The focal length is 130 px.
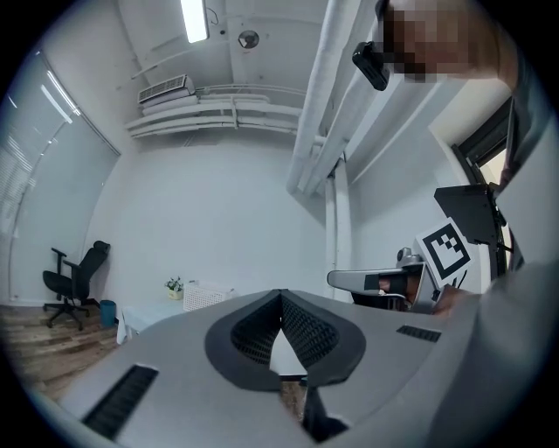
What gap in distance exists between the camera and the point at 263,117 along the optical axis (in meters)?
1.314

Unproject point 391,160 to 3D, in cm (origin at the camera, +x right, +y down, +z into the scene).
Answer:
(68.8, -40.0, 61.9)

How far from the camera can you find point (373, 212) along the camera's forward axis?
0.803 metres

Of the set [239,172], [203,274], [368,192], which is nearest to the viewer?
[368,192]

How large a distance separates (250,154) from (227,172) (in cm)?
39.8

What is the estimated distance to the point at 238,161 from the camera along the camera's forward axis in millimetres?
1520

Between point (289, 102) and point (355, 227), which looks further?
point (289, 102)

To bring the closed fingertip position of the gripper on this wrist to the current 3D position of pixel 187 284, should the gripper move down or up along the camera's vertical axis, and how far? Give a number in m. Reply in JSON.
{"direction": "down", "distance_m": 0.382}

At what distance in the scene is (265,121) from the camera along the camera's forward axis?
1.323m

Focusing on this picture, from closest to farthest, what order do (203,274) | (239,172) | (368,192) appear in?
(368,192), (203,274), (239,172)

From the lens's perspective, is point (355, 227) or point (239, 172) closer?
point (355, 227)

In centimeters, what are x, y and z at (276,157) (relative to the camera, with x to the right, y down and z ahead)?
(-4.4, -86.9, 158.5)

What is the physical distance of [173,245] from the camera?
3.754ft

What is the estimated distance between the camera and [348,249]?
0.763 m

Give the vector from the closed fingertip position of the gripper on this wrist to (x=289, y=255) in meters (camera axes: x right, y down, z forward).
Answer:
(0.084, 0.236, 1.118)

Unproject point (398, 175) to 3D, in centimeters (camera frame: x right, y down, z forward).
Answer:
(67.7, -28.6, 57.4)

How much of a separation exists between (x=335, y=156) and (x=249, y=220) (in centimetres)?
95.4

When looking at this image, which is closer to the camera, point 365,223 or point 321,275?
point 365,223

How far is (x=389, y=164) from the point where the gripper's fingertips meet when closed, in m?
0.962

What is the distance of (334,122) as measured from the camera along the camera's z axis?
661 mm

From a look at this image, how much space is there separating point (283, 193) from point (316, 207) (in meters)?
0.397

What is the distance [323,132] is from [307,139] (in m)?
0.979

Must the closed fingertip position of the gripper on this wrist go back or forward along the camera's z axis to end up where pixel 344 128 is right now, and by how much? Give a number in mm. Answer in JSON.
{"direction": "forward", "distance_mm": 521}

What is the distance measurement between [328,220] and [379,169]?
0.530 m

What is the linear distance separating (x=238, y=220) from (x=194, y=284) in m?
0.707

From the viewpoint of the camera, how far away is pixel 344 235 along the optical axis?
790mm

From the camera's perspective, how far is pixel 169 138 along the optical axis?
1615mm
